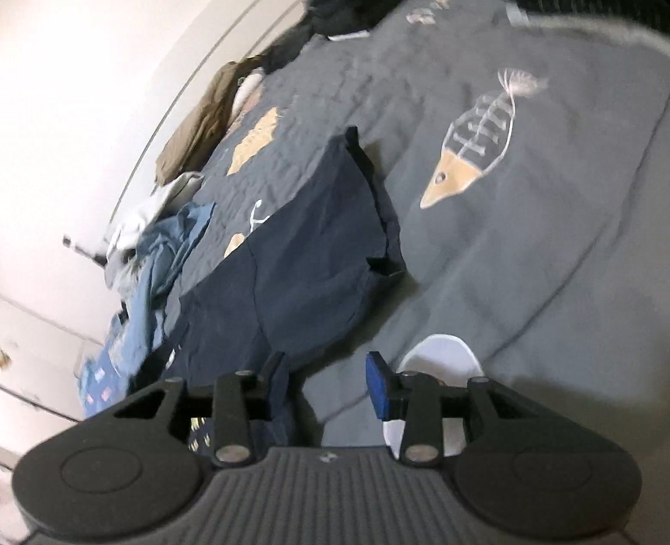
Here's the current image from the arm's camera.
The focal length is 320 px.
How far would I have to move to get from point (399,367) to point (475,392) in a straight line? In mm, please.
89 mm

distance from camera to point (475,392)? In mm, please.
80 mm

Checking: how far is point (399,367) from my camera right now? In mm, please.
167 mm

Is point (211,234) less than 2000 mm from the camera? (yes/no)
yes

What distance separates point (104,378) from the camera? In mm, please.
930 mm

